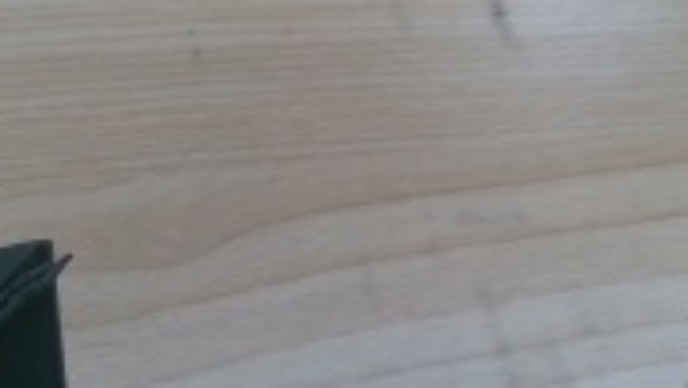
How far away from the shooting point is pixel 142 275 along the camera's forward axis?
0.132m

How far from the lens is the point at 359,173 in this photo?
0.150 meters

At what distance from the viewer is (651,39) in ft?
0.588

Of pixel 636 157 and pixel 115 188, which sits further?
pixel 636 157

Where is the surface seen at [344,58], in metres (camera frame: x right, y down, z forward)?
(0.000, -0.026, 0.164)

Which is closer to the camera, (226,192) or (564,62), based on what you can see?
(226,192)

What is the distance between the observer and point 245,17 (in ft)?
0.547

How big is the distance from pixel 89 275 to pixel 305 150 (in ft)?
0.147

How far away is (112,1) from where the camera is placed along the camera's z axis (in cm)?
16.4

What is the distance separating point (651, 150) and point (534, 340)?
5.0cm

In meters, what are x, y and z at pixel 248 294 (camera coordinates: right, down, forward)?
(-0.016, 0.016, 0.133)

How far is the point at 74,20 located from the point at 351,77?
55 millimetres

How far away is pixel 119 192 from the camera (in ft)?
0.461

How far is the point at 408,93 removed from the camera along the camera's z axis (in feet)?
0.531

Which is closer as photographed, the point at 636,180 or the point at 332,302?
the point at 332,302

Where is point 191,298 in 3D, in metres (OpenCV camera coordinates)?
(-0.025, 0.017, 0.131)

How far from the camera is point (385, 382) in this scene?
12.8cm

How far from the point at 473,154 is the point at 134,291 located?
0.219 feet

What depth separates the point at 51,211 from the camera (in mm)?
136

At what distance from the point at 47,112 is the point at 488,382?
0.090 metres
